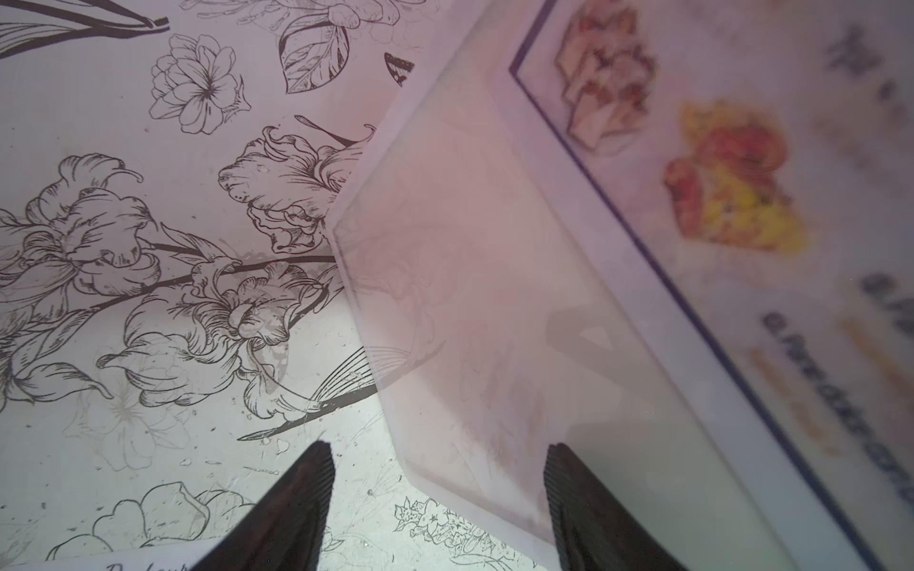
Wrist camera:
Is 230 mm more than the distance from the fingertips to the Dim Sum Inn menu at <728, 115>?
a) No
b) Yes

b

